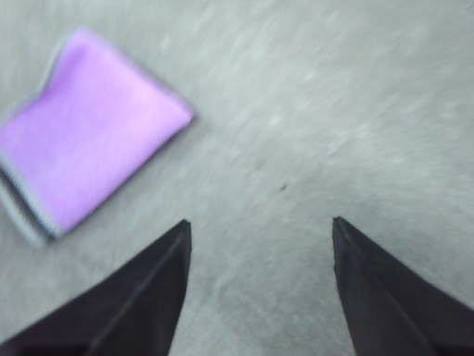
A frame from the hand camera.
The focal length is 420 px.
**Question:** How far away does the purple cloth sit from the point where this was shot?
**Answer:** approx. 31.1 centimetres

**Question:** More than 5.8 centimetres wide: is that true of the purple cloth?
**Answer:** yes

